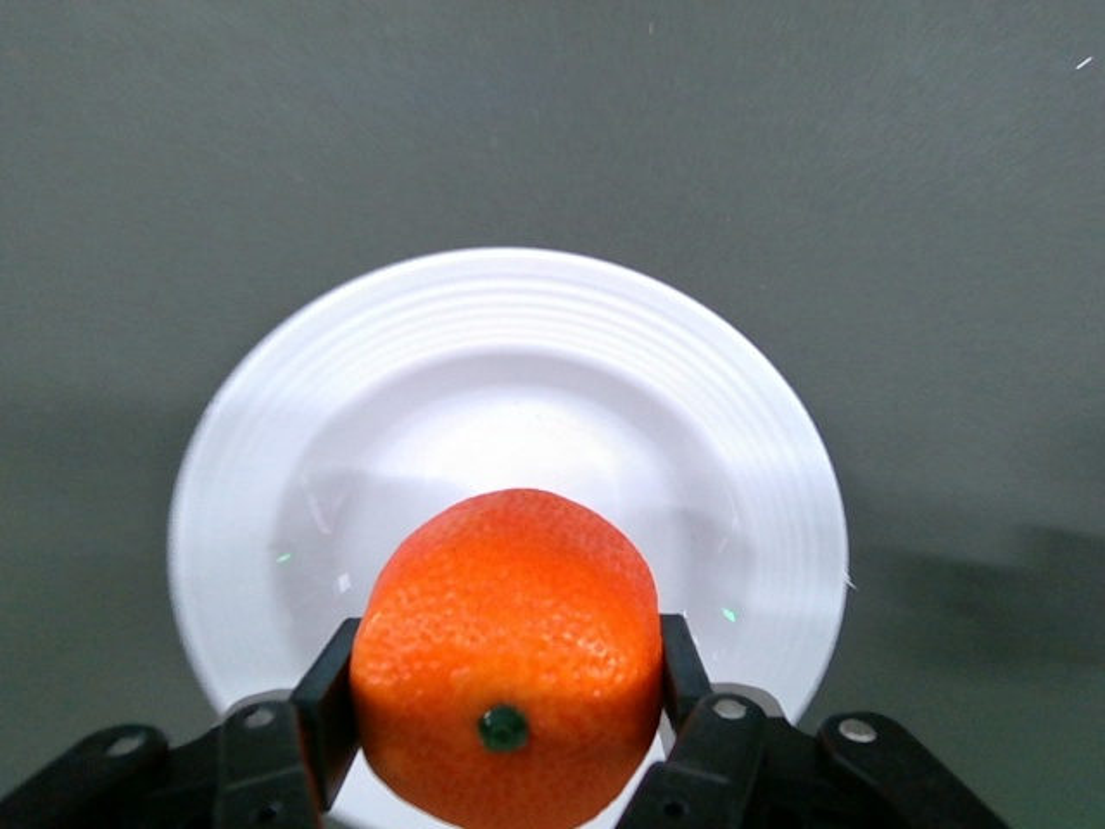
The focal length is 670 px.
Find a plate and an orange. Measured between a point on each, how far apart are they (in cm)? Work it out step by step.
Plate: at (520, 398), depth ~ 22.4 cm
Orange: at (505, 664), depth ~ 11.8 cm
Gap in the image plane ~ 5.1 cm
Depth gap = 22.4 - 11.8 = 10.6 cm
Distance = sqrt(gap in the image plane**2 + depth gap**2) = sqrt(5.1**2 + 10.6**2) = 11.8 cm
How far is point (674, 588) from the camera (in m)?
0.236
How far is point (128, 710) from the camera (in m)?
0.269
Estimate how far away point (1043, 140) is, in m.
0.218
